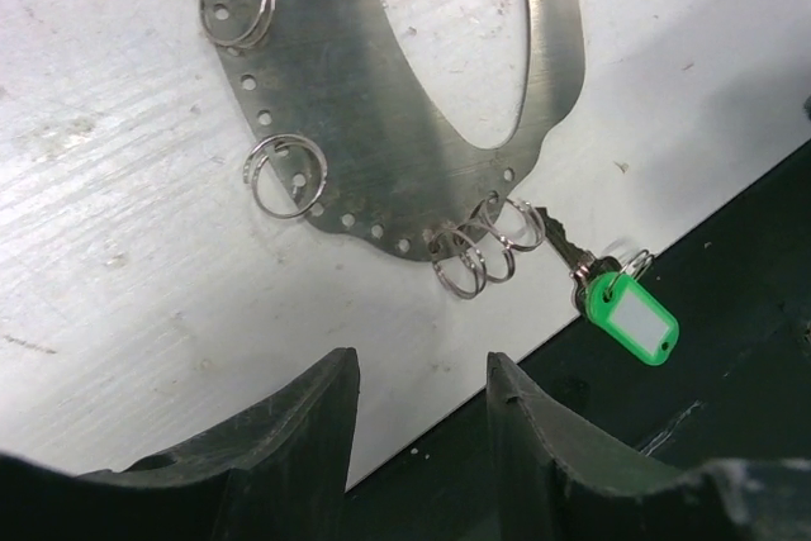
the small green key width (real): 2.2 centimeters
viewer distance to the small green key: 20.6 centimeters
